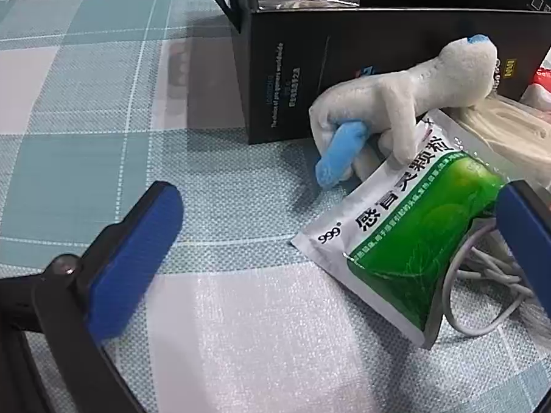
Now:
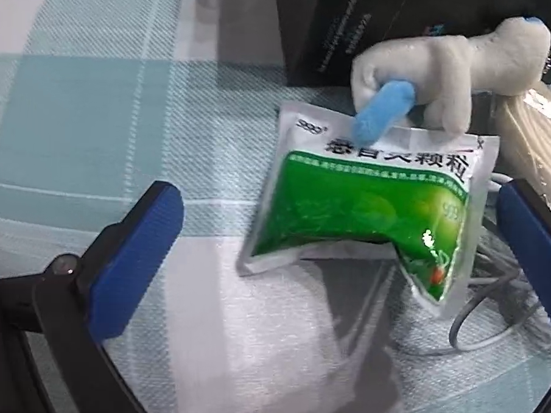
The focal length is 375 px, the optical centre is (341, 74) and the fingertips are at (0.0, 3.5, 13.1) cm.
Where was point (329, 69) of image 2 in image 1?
[279, 123]
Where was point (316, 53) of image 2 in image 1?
[264, 110]
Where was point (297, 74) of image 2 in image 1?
[253, 132]
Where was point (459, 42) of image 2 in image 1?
[397, 77]
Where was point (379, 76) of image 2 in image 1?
[332, 120]
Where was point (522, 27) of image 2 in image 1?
[463, 50]
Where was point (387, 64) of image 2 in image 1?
[338, 108]
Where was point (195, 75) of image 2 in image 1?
[169, 142]
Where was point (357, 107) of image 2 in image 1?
[321, 150]
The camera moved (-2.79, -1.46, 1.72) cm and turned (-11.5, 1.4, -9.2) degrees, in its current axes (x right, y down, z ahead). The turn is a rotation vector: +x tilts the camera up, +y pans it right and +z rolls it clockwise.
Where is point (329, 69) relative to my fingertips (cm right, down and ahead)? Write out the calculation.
In image 1: (279, 123)
Lens distortion: small
Corrected for the turn = (279, 123) rotated by (11.5, -1.4, 9.2) degrees = (269, 36)
Disparity in x = 269 - 329 = -60 px
Pixels from centre = 269 - 341 = -72 px
Depth = (focal length * move right - pixels from centre * move ahead) / disparity = (375 * (-2.79) - (-72) * 1.72) / (-60) = (-1046.25 - (-123.84)) / (-60) = -922.41 / (-60) = 15.4 cm
Right of the camera = (x - centre x) * depth / focal length = (329 - 341) * 15.4 / 375 = -0.5 cm
Down from the camera = (y - centre y) * depth / focal length = (69 - 74) * 15.4 / 375 = -0.2 cm
Offset = (right, down, depth) - fingertips = (-0.5, -0.2, 15.4) - (0.0, 3.5, 13.1) = (-0.5, -3.7, 2.3) cm
Between the fingers? no
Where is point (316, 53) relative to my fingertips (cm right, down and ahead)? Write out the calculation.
In image 1: (264, 110)
Lens distortion: small
Corrected for the turn = (264, 110) rotated by (11.5, -1.4, 9.2) degrees = (255, 21)
Disparity in x = 255 - 316 = -61 px
Pixels from centre = 255 - 341 = -86 px
Depth = (focal length * move right - pixels from centre * move ahead) / disparity = (375 * (-2.79) - (-86) * 1.72) / (-61) = (-1046.25 - (-147.92)) / (-61) = -898.33 / (-61) = 14.7 cm
Right of the camera = (x - centre x) * depth / focal length = (316 - 341) * 14.7 / 375 = -1.0 cm
Down from the camera = (y - centre y) * depth / focal length = (53 - 74) * 14.7 / 375 = -0.8 cm
Offset = (right, down, depth) - fingertips = (-1.0, -0.8, 14.7) - (0.0, 3.5, 13.1) = (-1.0, -4.3, 1.6) cm
Between the fingers? no
